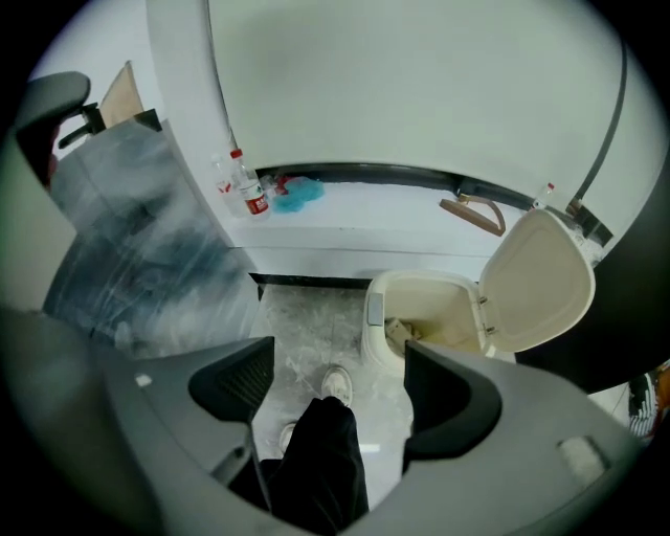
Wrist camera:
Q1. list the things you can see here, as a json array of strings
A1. ["plastic bottle with red cap", "crumpled blue item", "brown strap-like loop", "cream bin with open lid", "white ledge", "pale shoes", "dark trousers", "gripper jaws", "grey floor"]

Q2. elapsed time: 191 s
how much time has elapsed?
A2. 191 seconds

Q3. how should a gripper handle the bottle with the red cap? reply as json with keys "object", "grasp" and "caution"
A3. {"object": "plastic bottle with red cap", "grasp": "close gently around the middle of the body and lift straight up", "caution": "don't squeeze hard, thin plastic can crumple, and avoid knocking the things beside it"}

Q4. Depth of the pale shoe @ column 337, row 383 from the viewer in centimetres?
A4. 47.1 centimeters

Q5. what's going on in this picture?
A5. a gripper camera looks down at an open cream bin on a grey floor beside a white ledge with a bottle and a few other items on it, with someone's leg in dark trousers and pale shoes below.

